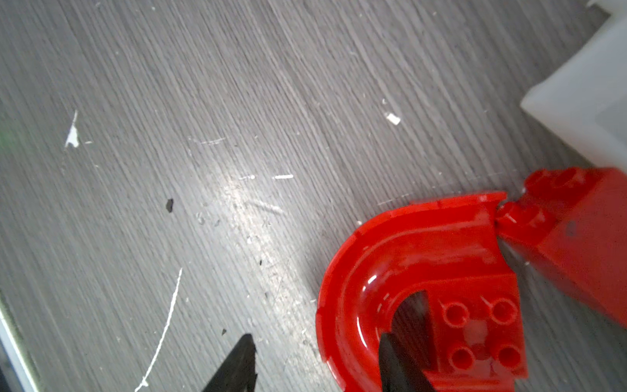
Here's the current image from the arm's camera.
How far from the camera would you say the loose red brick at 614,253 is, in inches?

Approximately 3.0 inches

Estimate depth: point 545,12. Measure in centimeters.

Approximately 10.2 centimeters

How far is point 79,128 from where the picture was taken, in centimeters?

Approximately 15.2 centimeters

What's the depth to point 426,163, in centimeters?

Approximately 11.4 centimeters

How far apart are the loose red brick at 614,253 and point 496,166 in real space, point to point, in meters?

Approximately 0.045 meters

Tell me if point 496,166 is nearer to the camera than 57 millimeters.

No

